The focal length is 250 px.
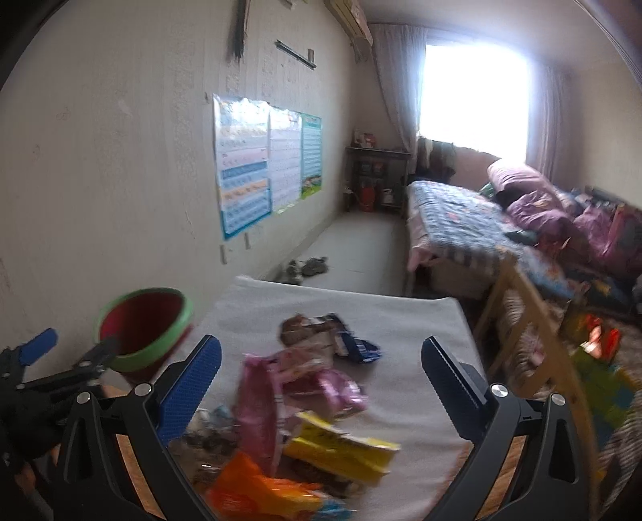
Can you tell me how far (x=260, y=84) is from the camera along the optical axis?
85.9 centimetres

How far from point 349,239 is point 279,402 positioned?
178.3cm

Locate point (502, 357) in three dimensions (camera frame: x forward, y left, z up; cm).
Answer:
(47.5, -46.2, -22.2)

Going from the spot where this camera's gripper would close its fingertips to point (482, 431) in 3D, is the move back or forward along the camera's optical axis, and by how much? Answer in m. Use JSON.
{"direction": "back", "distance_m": 0.076}

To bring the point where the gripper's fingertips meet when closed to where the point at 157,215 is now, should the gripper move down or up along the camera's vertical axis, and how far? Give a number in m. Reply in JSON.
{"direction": "up", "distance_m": 0.200}

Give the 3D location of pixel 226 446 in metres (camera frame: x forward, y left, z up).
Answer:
(0.213, 0.108, -0.201)

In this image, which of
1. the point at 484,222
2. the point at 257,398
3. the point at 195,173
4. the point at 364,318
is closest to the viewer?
the point at 257,398

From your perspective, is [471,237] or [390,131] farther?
[390,131]

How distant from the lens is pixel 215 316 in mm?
458

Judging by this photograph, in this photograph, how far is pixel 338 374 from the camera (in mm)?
308

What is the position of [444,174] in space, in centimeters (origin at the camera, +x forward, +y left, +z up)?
(244.6, -142.3, 111.9)

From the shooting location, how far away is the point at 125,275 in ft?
1.709

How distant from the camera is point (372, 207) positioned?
2647 mm

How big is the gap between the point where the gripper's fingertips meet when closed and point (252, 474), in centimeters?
14.8

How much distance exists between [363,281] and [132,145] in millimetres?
1274

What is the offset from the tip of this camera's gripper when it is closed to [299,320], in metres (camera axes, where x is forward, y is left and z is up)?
(0.247, 0.035, -0.041)

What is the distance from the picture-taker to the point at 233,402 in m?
0.298

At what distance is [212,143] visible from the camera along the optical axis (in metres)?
0.730

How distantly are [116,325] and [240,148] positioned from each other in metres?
0.799

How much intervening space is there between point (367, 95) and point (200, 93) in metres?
2.450

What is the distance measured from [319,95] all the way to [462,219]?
132.2 centimetres

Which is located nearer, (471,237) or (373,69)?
(471,237)

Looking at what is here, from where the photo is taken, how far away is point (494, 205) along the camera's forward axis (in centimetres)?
144.7

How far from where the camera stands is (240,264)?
106.3 centimetres

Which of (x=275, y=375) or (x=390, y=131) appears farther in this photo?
(x=390, y=131)

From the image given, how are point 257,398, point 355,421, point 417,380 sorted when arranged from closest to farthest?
point 257,398
point 355,421
point 417,380

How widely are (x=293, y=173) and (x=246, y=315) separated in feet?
3.715
